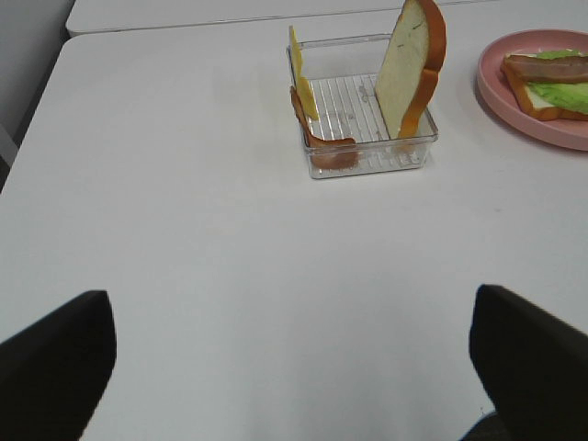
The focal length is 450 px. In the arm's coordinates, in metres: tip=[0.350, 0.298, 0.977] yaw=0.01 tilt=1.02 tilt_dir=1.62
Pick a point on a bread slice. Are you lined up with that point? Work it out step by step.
Bread slice: at (415, 54)
Where the gripper would land if lowered straight down: below the picture
Offset right in the picture ≈ 0.114 m
Offset up in the picture ≈ 0.335 m
Picture right, in the arm's axes = (cos(yaw), sin(yaw)) = (cos(0.01), sin(0.01)) = (1.000, 0.010)
Picture up, in the arm's axes = (-sin(yaw), cos(yaw)) = (-0.010, 1.000)
Move = offset right * picture right + offset up * picture up = 0.114 * (1.000, 0.010) + 0.335 * (-0.010, 1.000) = (0.111, 0.336) m
New position = tip + move = (0.350, 0.298) + (0.111, 0.336) = (0.461, 0.634) m
Length of the move = sqrt(0.111^2 + 0.336^2) = 0.354 m
Lined up (within 0.02 m)? 0.354 >= 0.02, so no
